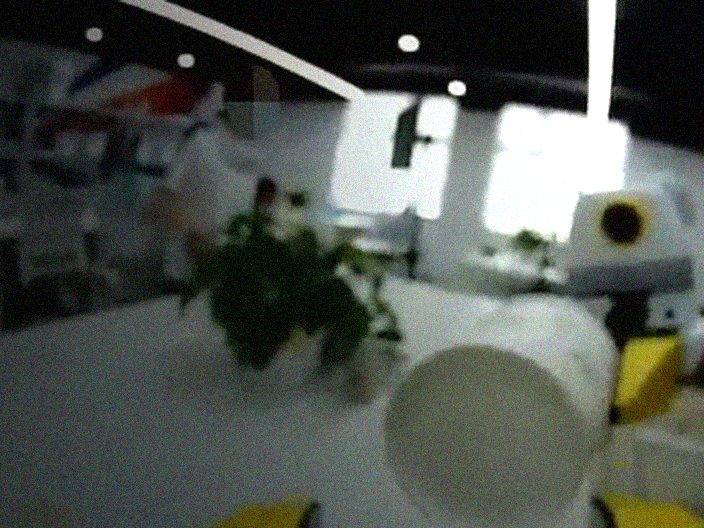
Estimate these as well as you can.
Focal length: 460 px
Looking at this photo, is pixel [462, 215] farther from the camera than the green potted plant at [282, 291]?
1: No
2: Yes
2
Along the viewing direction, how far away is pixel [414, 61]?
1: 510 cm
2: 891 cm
1
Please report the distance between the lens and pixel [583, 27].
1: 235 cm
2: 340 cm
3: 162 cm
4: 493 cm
2
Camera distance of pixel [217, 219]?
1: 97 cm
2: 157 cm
2
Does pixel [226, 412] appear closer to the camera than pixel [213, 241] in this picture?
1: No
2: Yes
2
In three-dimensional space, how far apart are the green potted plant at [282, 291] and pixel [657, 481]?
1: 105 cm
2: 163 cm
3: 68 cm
1
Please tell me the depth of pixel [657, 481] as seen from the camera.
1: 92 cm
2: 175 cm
1
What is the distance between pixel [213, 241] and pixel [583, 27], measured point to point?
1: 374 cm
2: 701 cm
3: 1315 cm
1
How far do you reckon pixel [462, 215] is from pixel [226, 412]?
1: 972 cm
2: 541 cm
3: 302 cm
2
